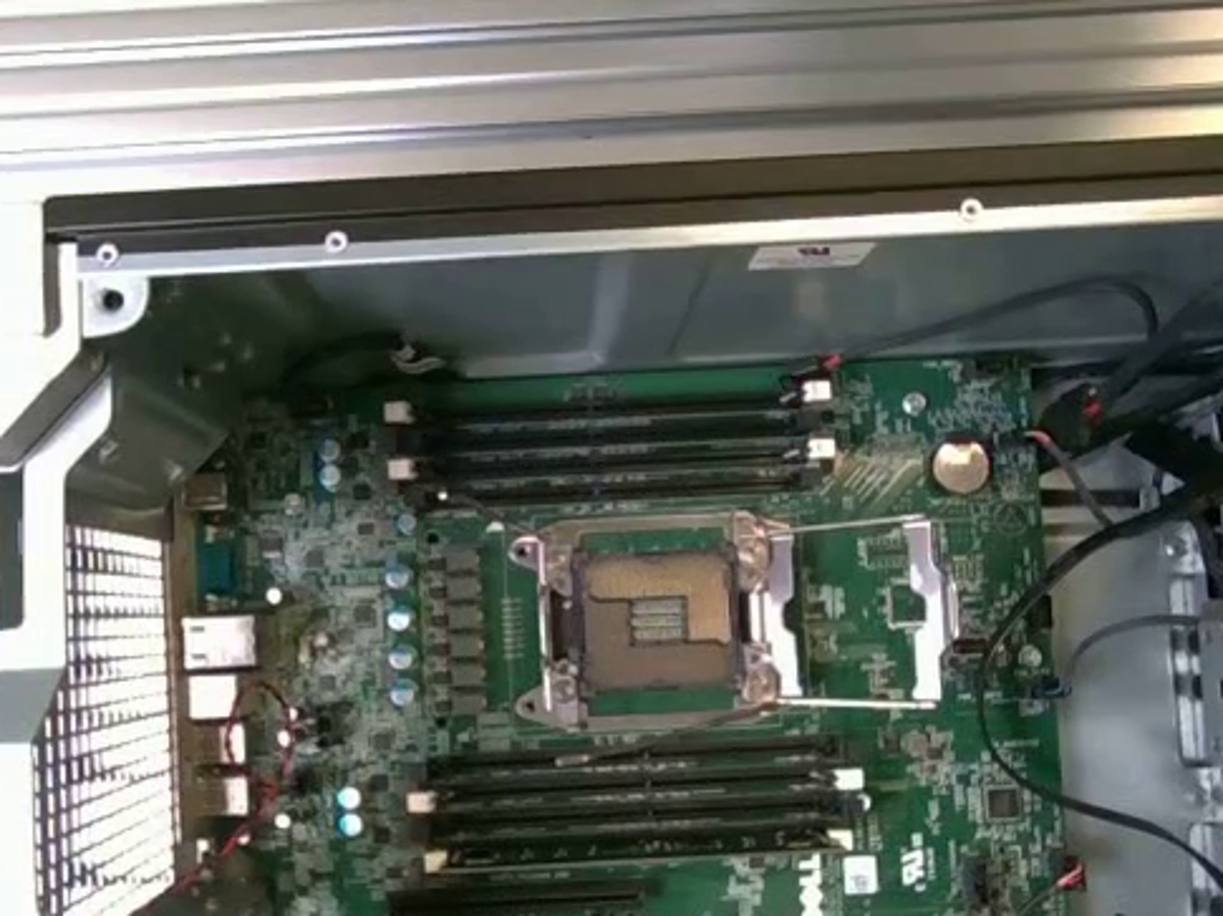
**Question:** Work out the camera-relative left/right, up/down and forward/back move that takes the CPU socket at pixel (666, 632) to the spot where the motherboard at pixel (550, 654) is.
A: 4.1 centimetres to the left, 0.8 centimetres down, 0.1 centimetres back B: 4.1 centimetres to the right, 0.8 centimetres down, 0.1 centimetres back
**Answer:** A

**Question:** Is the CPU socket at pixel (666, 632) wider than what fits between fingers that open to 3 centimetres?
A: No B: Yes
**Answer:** B

